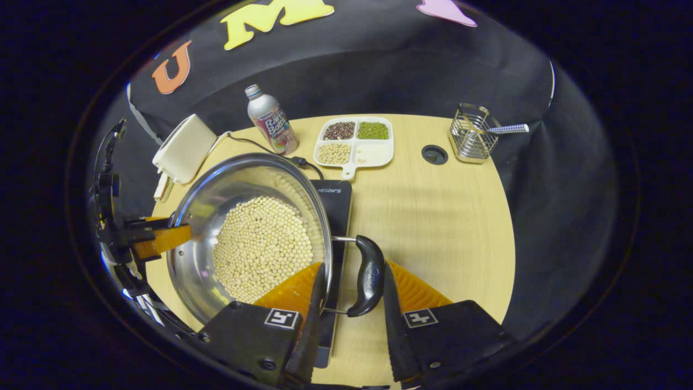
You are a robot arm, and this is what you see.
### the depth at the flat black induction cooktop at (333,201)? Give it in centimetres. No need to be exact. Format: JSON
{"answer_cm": 25}

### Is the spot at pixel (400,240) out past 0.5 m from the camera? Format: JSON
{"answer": false}

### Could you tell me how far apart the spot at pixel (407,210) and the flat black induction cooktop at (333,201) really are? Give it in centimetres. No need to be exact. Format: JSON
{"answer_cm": 12}

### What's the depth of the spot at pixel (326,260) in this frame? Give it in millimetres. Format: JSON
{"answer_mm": 139}

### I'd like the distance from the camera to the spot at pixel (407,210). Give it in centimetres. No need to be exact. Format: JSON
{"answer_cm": 27}

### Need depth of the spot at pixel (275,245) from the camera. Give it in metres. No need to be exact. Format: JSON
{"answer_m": 0.22}

